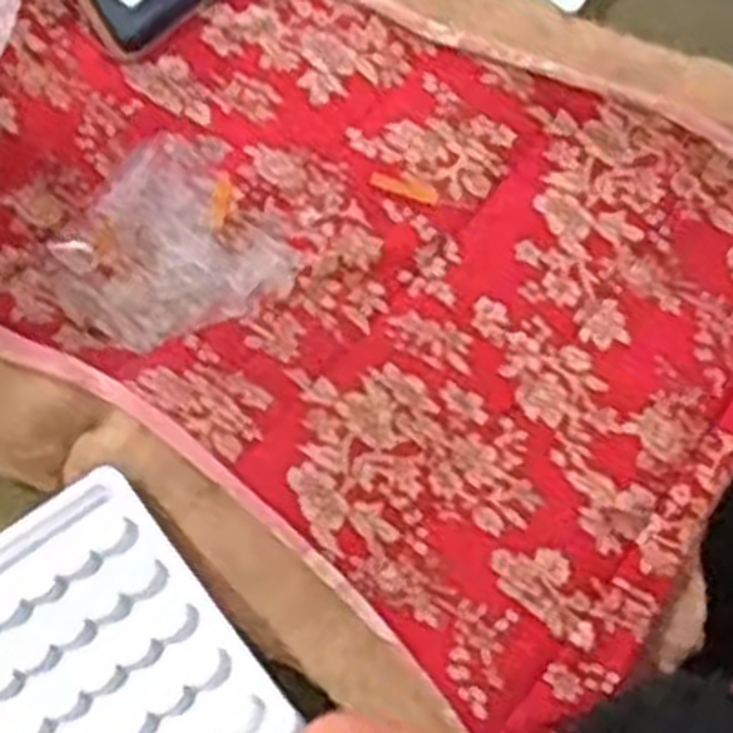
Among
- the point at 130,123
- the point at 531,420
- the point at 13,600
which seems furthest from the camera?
the point at 130,123

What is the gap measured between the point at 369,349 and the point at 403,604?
3.14 inches

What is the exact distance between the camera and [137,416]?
35.6 centimetres

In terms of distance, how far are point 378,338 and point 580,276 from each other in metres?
0.07

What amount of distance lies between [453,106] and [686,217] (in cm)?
8.3

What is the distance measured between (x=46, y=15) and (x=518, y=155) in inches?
6.60

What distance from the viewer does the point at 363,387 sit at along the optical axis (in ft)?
1.24

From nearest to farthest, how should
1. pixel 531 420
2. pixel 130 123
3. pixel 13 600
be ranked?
1. pixel 13 600
2. pixel 531 420
3. pixel 130 123

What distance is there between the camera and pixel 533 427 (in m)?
0.38

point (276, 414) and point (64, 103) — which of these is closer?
point (276, 414)

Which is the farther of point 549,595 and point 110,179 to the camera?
point 110,179

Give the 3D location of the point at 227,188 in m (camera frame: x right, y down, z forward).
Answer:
(-0.045, -0.057, 0.404)

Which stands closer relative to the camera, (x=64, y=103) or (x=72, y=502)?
(x=72, y=502)

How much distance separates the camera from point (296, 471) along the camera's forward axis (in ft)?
1.18

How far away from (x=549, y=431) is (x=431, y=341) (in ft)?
0.15

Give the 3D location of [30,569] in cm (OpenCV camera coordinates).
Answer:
(-9.5, 5.7, 34.6)

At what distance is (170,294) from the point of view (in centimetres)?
39.0

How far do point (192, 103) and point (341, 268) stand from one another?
0.266ft

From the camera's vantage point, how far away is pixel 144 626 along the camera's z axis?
337 millimetres

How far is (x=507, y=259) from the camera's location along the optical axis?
1.307ft

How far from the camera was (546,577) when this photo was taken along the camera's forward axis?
1.175 feet

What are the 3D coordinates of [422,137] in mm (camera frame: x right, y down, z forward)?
(18, -74, 415)

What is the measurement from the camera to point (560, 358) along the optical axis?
1.260 ft
